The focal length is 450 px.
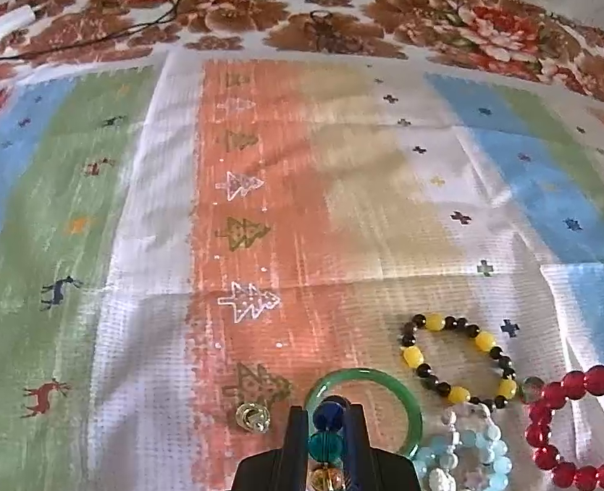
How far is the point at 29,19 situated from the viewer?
676 millimetres

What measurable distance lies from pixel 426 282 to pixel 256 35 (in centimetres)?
52.1

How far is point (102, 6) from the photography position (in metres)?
0.70

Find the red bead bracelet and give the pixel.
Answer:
[585,426]

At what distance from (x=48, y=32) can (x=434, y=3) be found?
72.2 centimetres

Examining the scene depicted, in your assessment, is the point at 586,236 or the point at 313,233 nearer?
the point at 313,233

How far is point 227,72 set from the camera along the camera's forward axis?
55.0 centimetres

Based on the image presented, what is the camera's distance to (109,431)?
8.86 inches

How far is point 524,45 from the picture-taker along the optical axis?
75.1cm

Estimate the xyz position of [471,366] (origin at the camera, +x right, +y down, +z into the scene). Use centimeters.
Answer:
(11.6, 8.0, 28.0)

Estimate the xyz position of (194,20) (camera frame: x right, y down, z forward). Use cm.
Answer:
(-18.2, -38.5, 67.1)

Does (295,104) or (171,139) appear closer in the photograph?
(171,139)

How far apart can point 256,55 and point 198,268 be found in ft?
1.32

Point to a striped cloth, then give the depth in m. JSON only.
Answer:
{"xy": [100, 198], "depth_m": 0.370}

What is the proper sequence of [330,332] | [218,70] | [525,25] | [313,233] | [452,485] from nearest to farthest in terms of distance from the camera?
1. [452,485]
2. [330,332]
3. [313,233]
4. [218,70]
5. [525,25]

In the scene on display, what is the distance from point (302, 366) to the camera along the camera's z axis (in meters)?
0.27

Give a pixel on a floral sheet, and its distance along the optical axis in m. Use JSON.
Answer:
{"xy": [462, 20], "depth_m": 0.759}

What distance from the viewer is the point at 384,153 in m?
0.45

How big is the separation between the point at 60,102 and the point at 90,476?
469mm

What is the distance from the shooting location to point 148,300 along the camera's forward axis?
29.8 centimetres
